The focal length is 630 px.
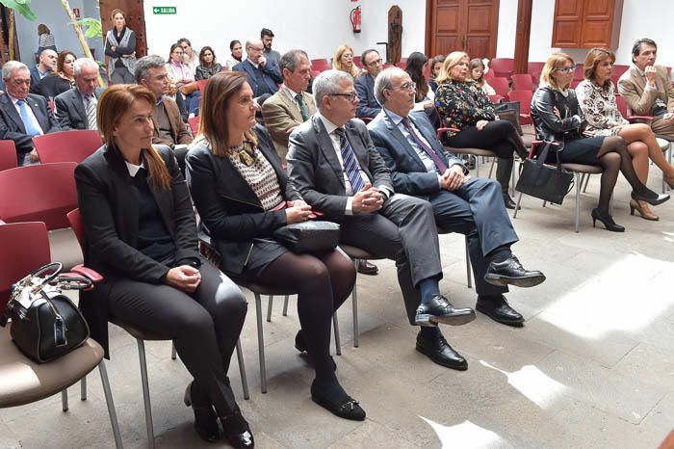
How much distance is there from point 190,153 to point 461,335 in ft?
5.18

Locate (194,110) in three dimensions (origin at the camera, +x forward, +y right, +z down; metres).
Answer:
(7.69, -1.74, -1.40)

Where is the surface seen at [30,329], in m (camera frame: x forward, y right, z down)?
(1.90, -0.93, 0.32)

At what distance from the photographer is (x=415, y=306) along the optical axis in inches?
111

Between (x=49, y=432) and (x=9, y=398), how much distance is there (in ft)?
2.18

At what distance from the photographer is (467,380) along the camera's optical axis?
8.87ft

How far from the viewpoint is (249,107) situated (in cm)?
258

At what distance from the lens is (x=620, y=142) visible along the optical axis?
474cm

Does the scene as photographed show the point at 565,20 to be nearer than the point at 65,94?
No

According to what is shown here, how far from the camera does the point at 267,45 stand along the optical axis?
990 centimetres

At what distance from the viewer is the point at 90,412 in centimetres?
247

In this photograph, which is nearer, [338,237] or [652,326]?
[338,237]

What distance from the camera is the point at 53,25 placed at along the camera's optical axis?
44.7 feet

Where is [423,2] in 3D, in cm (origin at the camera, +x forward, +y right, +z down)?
(1195, 164, -422)

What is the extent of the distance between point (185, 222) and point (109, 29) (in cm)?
769

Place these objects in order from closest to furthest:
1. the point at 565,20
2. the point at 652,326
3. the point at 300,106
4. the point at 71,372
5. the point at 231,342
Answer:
the point at 71,372 → the point at 231,342 → the point at 652,326 → the point at 300,106 → the point at 565,20

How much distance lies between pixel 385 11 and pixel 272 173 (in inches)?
420

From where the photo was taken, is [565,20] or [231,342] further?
[565,20]

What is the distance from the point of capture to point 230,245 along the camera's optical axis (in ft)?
8.47

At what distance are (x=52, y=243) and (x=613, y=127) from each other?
13.7 feet

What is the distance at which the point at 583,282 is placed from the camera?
148 inches

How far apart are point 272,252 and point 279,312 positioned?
94 centimetres

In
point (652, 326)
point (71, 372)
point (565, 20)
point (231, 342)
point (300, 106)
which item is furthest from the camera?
point (565, 20)
